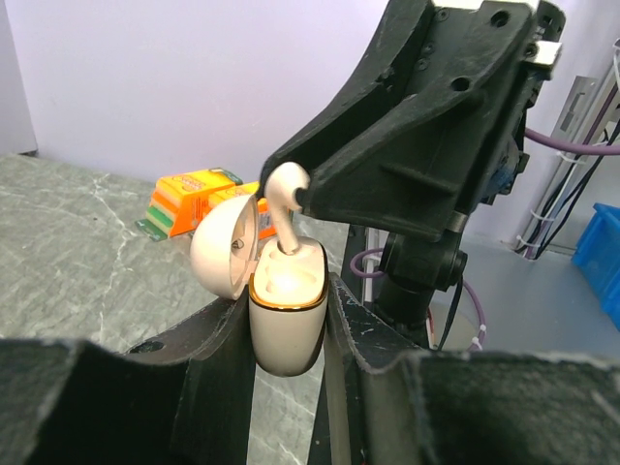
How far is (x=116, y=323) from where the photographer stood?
42.6cm

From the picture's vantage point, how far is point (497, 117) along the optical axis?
0.164 m

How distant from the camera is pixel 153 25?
25.32 inches

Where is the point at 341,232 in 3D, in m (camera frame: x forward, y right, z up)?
(0.680, 0.058, 0.005)

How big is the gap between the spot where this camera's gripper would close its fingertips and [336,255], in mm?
464

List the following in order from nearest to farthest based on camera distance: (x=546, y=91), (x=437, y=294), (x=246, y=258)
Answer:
(x=246, y=258)
(x=437, y=294)
(x=546, y=91)

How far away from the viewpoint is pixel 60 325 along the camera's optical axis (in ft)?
1.347

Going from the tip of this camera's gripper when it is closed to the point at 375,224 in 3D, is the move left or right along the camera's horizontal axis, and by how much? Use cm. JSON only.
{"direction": "right", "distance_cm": 3.1}

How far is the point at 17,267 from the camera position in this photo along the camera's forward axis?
0.479m

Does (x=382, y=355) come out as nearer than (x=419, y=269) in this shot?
Yes

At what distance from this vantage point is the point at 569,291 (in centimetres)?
61.9

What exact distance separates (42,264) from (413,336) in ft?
1.588

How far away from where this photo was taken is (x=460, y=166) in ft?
0.530

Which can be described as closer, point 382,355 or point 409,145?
point 382,355

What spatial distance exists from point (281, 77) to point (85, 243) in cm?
40.9

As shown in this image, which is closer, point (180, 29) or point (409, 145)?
point (409, 145)

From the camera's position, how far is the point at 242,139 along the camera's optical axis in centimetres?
71.8

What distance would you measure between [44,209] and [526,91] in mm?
678

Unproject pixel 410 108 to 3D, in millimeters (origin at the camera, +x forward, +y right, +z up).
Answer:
(140, 38, 47)

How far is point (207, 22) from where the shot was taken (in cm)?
62.7

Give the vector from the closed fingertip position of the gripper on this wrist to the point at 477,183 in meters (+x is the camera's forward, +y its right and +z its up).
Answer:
(0.025, 0.084, 0.041)

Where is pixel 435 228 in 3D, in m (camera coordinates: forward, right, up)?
(0.168, 0.056, 0.003)

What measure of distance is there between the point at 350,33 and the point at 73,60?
51.4cm

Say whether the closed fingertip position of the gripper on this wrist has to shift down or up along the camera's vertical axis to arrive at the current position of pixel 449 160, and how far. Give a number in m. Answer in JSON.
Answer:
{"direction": "up", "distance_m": 0.050}

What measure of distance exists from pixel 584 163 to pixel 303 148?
0.649 meters

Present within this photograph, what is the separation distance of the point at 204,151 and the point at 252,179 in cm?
10.7

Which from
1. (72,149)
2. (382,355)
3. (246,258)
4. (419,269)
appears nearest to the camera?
(382,355)
